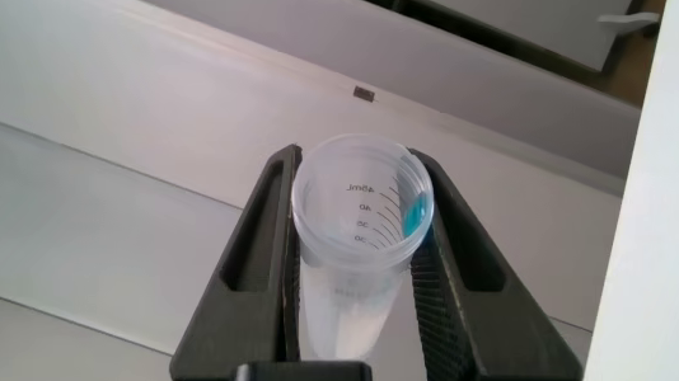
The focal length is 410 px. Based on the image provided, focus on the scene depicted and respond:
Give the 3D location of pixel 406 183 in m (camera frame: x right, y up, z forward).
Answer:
(0.016, 0.002, 0.104)

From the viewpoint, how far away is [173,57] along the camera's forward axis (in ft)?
2.808

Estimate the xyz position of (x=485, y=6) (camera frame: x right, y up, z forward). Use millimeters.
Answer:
(502, 637, 1435)

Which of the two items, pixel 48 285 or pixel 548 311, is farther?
pixel 548 311

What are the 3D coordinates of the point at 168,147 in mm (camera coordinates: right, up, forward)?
(-430, 107, 1001)

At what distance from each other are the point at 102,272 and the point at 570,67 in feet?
5.611

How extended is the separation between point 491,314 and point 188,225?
1.086m

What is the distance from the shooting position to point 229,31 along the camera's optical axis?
1.053 meters

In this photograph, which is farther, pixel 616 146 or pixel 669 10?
pixel 616 146

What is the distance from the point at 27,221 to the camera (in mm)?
1016

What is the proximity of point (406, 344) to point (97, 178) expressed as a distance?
0.930 metres

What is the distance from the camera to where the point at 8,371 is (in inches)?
37.45

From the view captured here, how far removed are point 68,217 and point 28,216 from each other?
0.102 metres

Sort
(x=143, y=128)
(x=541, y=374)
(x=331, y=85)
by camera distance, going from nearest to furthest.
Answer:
(x=541, y=374) → (x=331, y=85) → (x=143, y=128)

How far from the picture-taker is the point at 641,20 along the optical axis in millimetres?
1385

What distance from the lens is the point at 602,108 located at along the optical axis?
107.6 cm

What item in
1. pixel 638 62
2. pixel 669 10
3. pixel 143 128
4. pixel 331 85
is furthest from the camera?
pixel 638 62

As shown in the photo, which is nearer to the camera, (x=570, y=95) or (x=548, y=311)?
(x=570, y=95)

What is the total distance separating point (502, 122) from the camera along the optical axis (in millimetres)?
1112

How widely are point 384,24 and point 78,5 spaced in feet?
2.280

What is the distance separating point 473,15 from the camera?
1.436 m

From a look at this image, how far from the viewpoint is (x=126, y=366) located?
1.006 m

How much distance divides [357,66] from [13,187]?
3.165 feet
